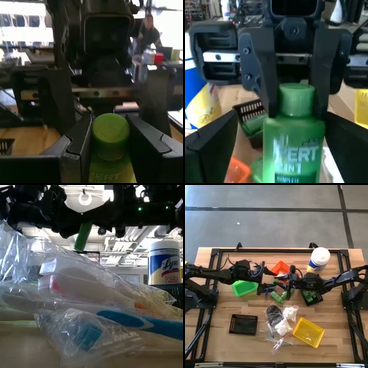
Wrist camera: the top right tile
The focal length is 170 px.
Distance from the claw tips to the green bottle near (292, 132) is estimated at 23 millimetres.
